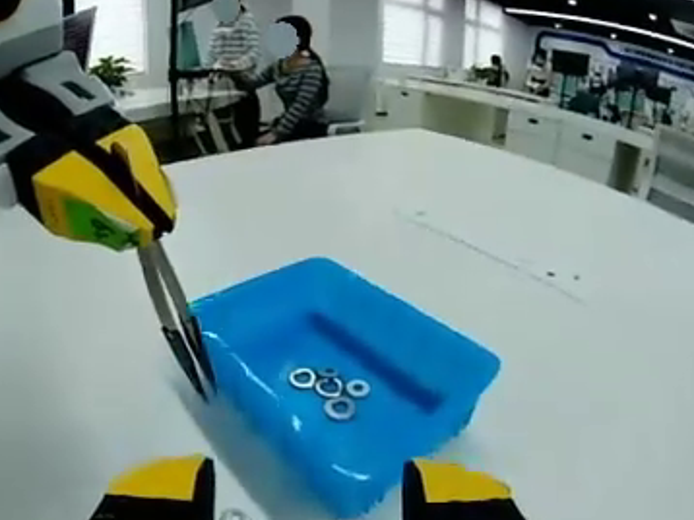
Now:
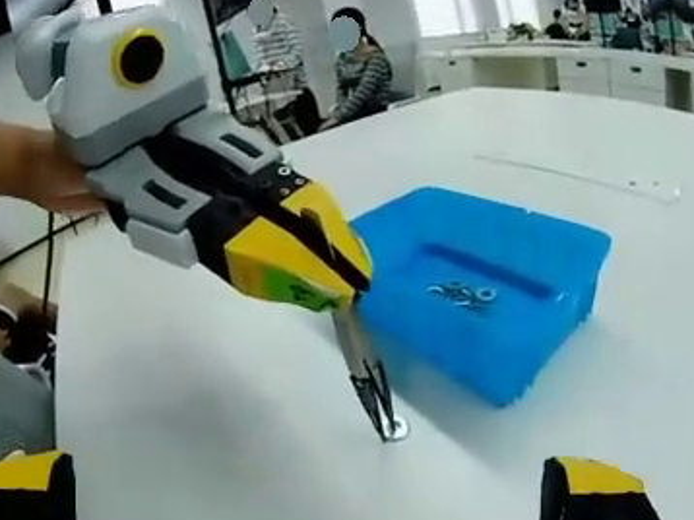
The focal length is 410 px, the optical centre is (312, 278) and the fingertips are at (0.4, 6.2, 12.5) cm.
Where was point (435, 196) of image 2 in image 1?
[327, 270]
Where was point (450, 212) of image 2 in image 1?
[341, 291]
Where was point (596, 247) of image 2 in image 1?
[483, 366]
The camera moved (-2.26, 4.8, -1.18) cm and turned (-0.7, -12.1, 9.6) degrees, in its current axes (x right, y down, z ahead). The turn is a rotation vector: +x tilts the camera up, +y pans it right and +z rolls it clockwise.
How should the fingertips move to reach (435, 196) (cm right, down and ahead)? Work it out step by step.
In image 1: (327, 270)
Lens distortion: small
With the camera's turn undone = (327, 270) rotated by (0.7, 12.1, -9.6) degrees = (413, 255)
Parallax in y = 255 − 196 = 59 px
Pixels from centre = 255 − 278 = -23 px
Depth = (focal length × move down − pixels from centre × move ahead) / parallax = (410 × 4.8 − (-23) × (-1.18)) / 59 = (1968 − 27.14) / 59 = 1940.86 / 59 = 32.9 cm
Right of the camera ≈ 10.3 cm
Down from the camera ≈ -6.8 cm
From the fingertips = (right, down, depth) − fingertips = (10.3, -6.8, 32.9) − (0.4, 6.2, 12.5) = (9.9, -13.0, 20.4) cm
Would the fingertips close on that exact spot? no
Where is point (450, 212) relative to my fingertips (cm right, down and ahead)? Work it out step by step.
In image 1: (341, 291)
Lens distortion: too large to triangulate
Depth ≈ 31.3 cm
Right of the camera ≈ 11.1 cm
Down from the camera ≈ -5.3 cm
From the fingertips = (right, down, depth) − fingertips = (11.1, -5.3, 31.3) − (0.4, 6.2, 12.5) = (10.7, -11.5, 18.8) cm
Would the fingertips close on that exact spot? no
